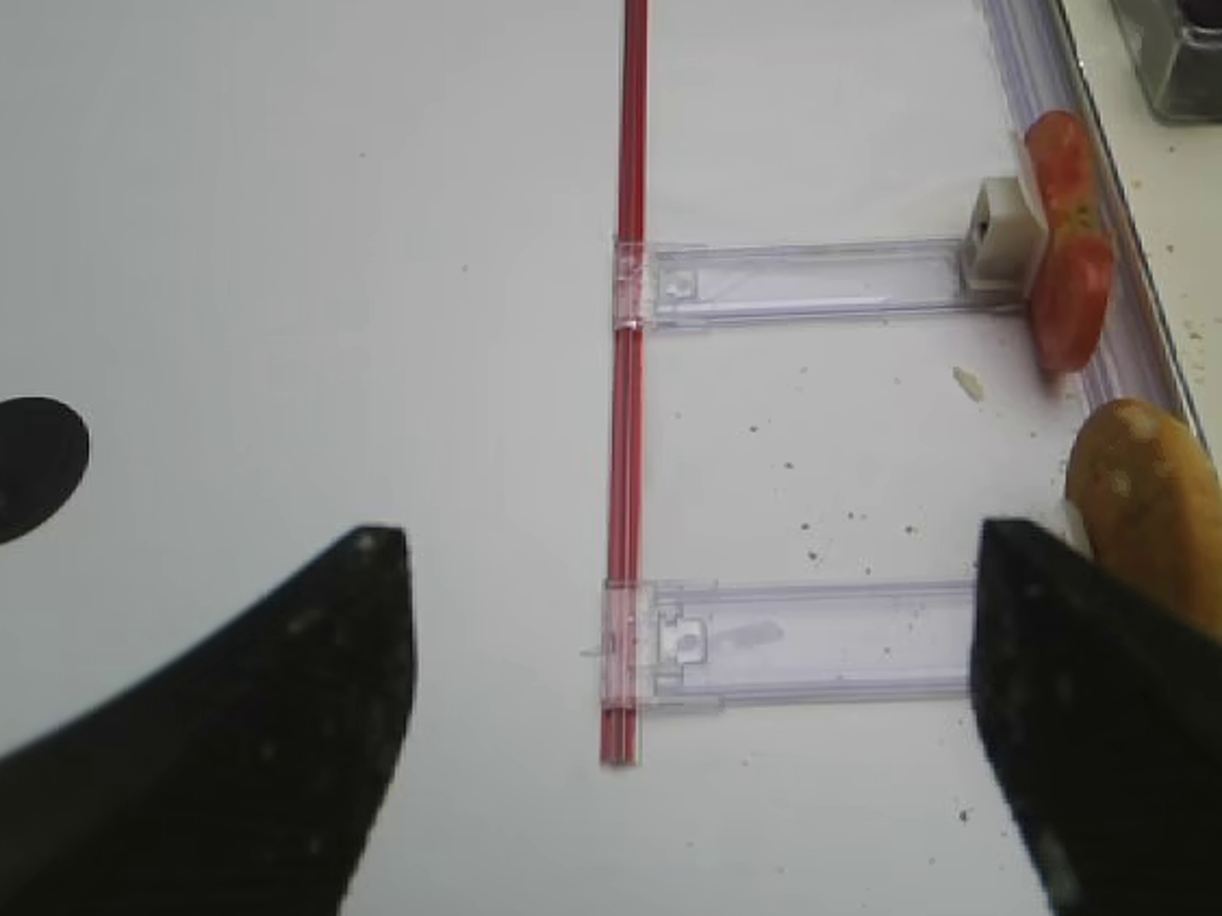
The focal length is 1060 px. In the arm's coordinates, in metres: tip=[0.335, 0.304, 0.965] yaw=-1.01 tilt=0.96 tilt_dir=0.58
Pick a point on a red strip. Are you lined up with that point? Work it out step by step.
Red strip: at (626, 315)
Going straight down, the gripper lands at: (701, 870)
Gap right in the picture ≈ -0.026 m
Gap up in the picture ≈ 0.189 m
Picture right, in the arm's axes = (cos(yaw), sin(yaw)) = (cos(-1.01), sin(-1.01)) = (0.532, -0.847)
Picture up, in the arm's axes = (-sin(yaw), cos(yaw)) = (0.847, 0.532)
Move = gap right * picture right + gap up * picture up = -0.026 * (0.532, -0.847) + 0.189 * (0.847, 0.532) = (0.146, 0.123) m
Target = tip + move = (0.335, 0.304) + (0.146, 0.123) = (0.481, 0.427) m
Length of the move = sqrt(0.146^2 + 0.123^2) = 0.191 m
Lined up (within 0.02 m)? 0.191 >= 0.02, so no
